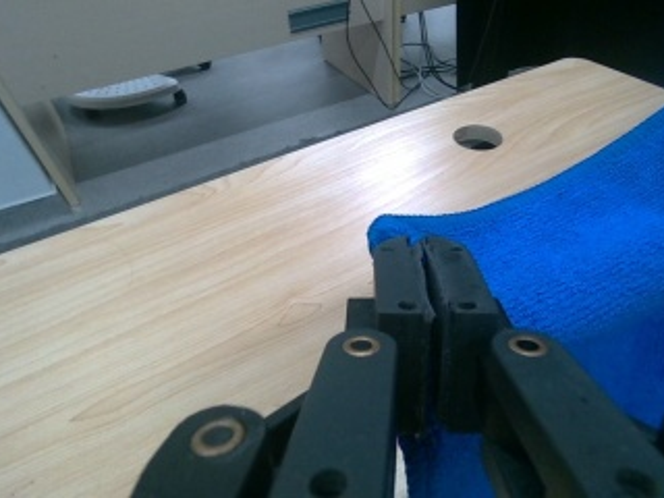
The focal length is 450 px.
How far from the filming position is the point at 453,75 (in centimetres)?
187.0

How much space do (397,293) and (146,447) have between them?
22.3 cm

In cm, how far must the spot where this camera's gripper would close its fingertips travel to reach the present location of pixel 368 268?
21.7

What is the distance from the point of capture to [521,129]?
1.470 ft

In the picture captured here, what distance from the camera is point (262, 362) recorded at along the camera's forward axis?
282 mm

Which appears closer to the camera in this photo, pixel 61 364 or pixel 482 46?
pixel 61 364

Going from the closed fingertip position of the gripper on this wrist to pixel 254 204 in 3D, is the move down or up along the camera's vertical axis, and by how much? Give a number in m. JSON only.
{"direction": "up", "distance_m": 0.046}

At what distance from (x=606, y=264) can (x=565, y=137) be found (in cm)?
34.9

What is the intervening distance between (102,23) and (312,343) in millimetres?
1257

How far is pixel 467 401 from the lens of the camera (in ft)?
0.257

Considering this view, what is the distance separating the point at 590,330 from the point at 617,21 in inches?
57.57

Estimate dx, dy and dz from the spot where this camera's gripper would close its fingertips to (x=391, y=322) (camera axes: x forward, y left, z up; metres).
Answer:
(-0.033, 0.009, -0.006)

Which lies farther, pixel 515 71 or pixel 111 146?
pixel 111 146

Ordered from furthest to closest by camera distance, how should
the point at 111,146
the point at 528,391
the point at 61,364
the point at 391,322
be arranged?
the point at 111,146 > the point at 61,364 > the point at 391,322 > the point at 528,391

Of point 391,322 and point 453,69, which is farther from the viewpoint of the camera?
point 453,69

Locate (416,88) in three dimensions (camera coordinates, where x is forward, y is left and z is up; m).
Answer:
(1.836, -0.349, 0.665)

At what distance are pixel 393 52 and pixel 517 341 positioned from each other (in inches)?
68.41

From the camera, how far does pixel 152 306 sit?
323 millimetres

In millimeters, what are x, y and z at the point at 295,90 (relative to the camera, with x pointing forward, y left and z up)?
(1879, 147, 656)

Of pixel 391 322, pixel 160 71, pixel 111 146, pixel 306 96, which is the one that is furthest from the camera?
pixel 306 96

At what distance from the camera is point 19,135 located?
124.3cm

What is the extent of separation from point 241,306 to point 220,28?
126.3cm

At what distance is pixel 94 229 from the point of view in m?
0.391

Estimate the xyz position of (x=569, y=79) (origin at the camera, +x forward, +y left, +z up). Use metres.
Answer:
(0.521, -0.288, 0.206)

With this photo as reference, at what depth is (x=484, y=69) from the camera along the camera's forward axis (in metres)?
1.466

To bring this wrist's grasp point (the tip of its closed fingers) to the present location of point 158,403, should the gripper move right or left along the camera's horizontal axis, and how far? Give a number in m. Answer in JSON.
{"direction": "left", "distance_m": 0.119}

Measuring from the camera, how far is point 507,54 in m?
1.460
